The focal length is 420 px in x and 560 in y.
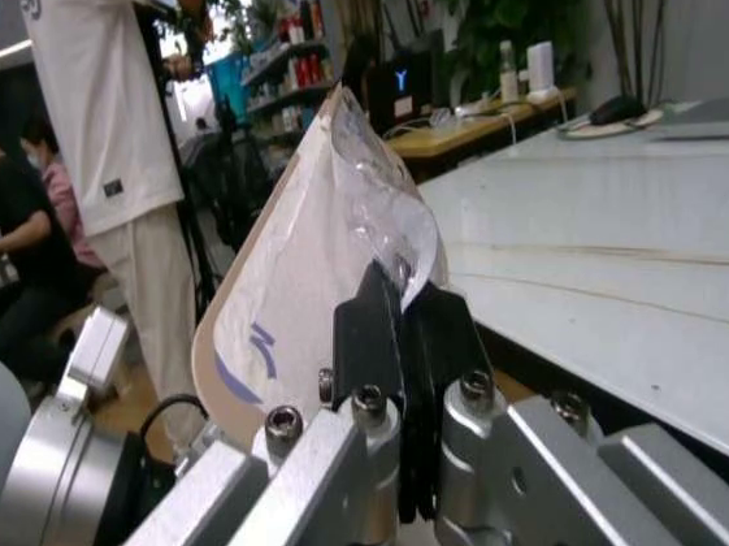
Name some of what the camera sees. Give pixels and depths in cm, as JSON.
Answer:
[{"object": "package", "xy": [304, 273], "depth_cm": 15.2}]

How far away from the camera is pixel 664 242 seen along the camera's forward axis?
1.397ft

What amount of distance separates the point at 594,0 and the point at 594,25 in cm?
10.3

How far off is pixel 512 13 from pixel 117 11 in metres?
2.043

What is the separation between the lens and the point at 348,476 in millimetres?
78

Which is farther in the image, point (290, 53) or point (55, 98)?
point (290, 53)

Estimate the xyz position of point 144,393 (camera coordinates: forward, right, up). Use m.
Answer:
(2.129, -1.147, -0.469)

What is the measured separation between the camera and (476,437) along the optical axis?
0.089 m

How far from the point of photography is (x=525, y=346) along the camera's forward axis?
1.154ft

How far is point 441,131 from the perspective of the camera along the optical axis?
155.4cm

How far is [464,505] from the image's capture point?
3.72 inches

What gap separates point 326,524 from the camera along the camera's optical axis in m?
0.070

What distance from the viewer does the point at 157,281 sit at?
4.090ft

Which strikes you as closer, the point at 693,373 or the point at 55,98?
the point at 693,373

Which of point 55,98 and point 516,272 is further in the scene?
point 55,98

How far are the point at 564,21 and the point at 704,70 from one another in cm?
74.5

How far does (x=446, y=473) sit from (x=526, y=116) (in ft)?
5.578

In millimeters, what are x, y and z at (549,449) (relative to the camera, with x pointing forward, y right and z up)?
(73, 32, -23)
